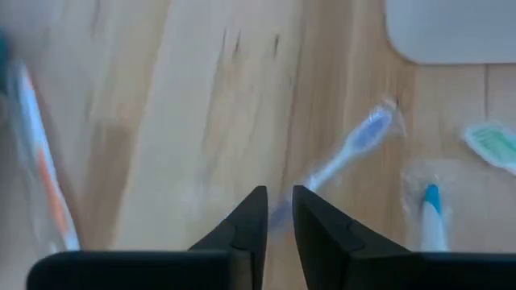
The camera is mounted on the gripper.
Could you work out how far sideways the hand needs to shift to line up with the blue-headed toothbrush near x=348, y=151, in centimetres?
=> 4.5 cm to the right
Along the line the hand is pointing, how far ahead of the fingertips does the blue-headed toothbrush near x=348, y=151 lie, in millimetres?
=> about 55 mm
